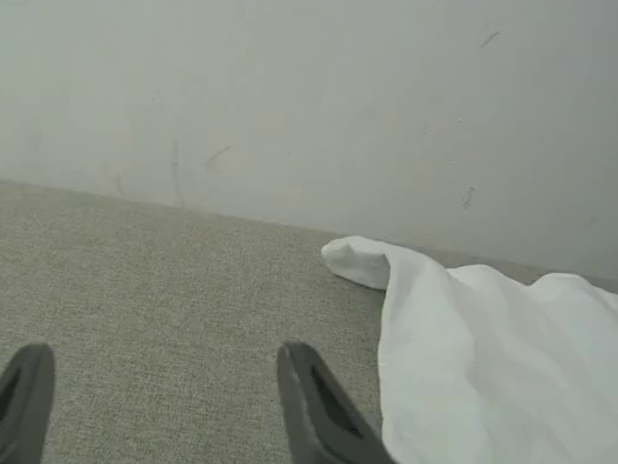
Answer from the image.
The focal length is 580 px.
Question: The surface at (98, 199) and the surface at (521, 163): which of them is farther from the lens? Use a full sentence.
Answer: Ranking the surface at (98, 199) and the surface at (521, 163) by depth, the farther comes out as the surface at (521, 163).

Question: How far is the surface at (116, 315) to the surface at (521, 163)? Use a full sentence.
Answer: The vector from the surface at (116, 315) to the surface at (521, 163) has a length of 381 mm.

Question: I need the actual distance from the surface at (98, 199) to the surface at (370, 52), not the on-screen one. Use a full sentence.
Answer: As the crow flies, the surface at (98, 199) to the surface at (370, 52) is 241 mm.

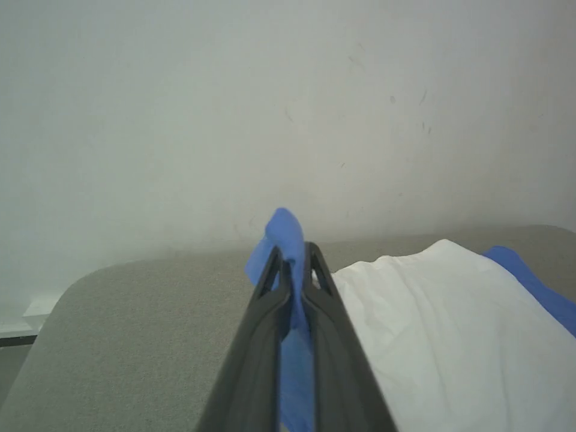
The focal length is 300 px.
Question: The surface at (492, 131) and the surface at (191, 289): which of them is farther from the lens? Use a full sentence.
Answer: Ranking the surface at (492, 131) and the surface at (191, 289) by depth, the farther comes out as the surface at (492, 131).

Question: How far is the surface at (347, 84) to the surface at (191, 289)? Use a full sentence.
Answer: The vector from the surface at (347, 84) to the surface at (191, 289) has a length of 432 mm.

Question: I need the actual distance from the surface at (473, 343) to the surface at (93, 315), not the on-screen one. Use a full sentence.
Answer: As the crow flies, the surface at (473, 343) to the surface at (93, 315) is 544 mm.

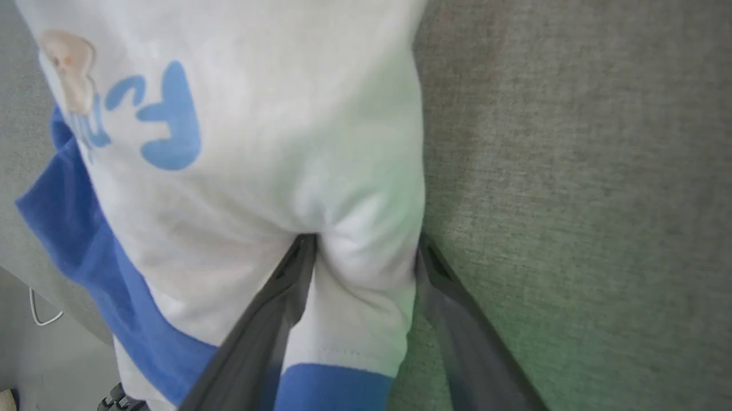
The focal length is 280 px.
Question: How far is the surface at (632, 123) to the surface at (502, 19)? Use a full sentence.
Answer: The vector from the surface at (632, 123) to the surface at (502, 19) has a length of 48 mm.

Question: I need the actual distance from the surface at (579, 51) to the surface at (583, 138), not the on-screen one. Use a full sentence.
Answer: As the crow flies, the surface at (579, 51) to the surface at (583, 138) is 25 mm.

